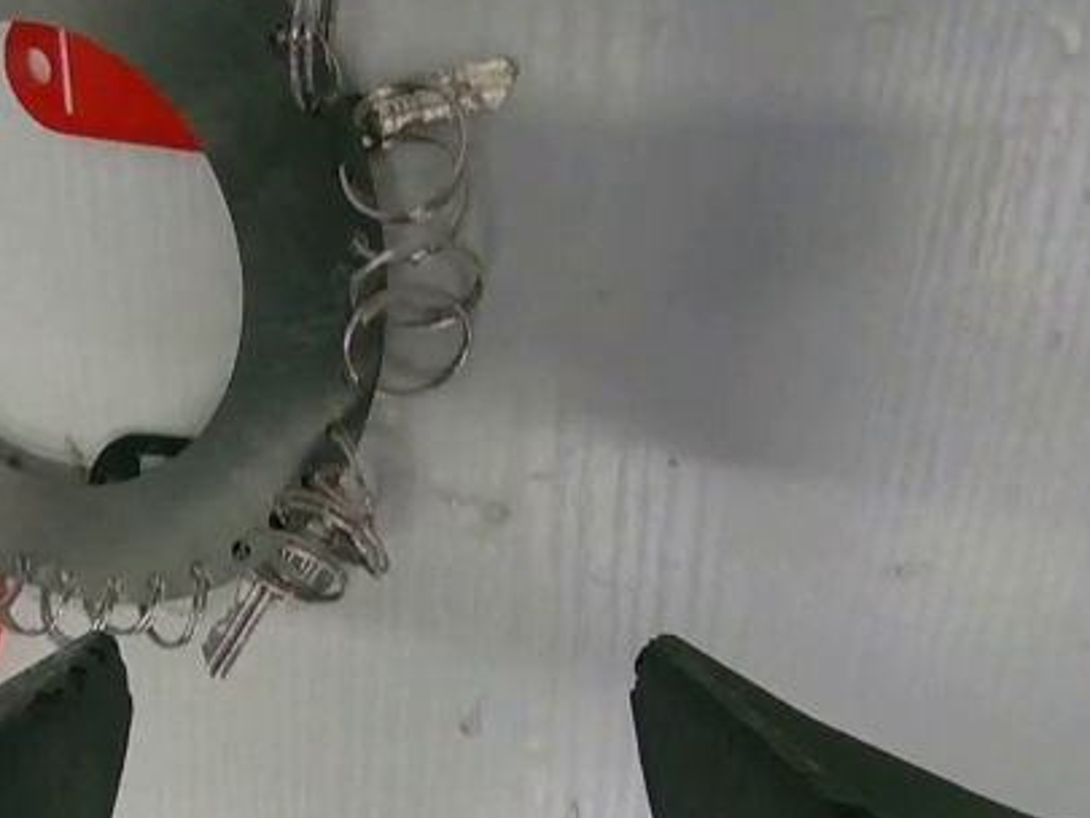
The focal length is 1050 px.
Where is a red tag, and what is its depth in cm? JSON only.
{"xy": [74, 84], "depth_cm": 18.8}
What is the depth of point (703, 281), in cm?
17.1
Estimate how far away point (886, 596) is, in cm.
18.3
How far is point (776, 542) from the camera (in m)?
0.18
